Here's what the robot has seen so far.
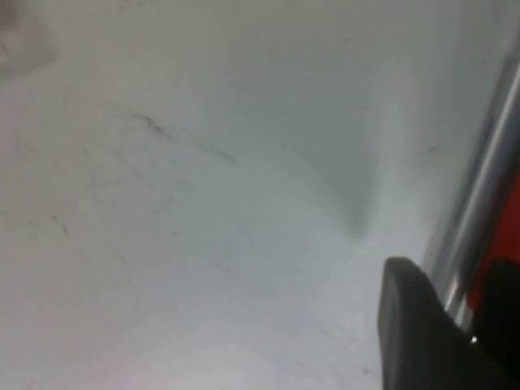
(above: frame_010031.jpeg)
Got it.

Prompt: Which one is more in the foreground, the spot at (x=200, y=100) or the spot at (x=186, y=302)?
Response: the spot at (x=200, y=100)

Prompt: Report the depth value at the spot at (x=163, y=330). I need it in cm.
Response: 16.6 cm

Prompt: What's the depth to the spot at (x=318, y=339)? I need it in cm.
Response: 16.5 cm

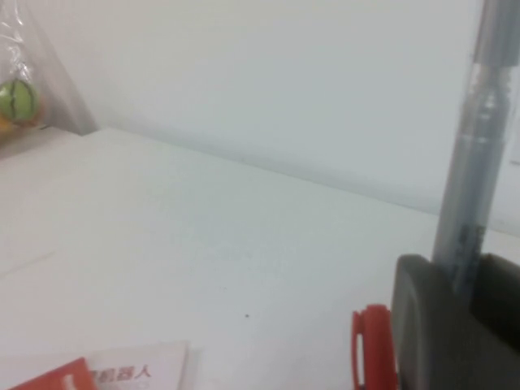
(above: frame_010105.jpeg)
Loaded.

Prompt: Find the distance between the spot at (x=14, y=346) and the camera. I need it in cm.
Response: 42.4 cm

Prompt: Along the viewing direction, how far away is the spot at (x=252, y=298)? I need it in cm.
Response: 45.0 cm

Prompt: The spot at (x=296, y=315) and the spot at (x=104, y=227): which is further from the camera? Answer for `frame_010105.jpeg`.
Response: the spot at (x=104, y=227)

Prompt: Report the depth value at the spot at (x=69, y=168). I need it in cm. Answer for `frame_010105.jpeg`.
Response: 82.8 cm

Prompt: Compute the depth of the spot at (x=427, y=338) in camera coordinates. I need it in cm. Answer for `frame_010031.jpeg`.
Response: 7.8 cm

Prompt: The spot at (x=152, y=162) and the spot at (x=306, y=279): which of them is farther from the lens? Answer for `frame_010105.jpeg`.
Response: the spot at (x=152, y=162)

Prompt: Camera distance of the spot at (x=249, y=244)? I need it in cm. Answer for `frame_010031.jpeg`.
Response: 14.6 cm

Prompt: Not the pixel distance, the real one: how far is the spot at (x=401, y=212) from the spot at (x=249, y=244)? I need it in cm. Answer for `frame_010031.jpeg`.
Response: 4.6 cm

